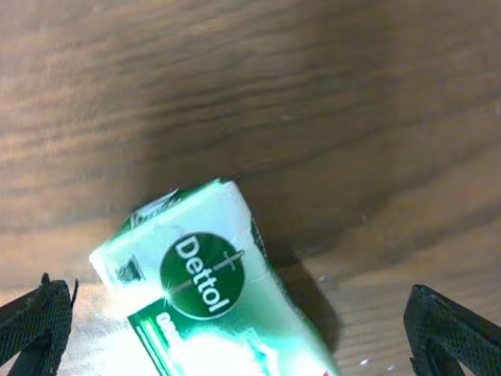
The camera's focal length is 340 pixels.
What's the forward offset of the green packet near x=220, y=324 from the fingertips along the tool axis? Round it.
~0.01 meters
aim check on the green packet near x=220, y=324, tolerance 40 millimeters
yes
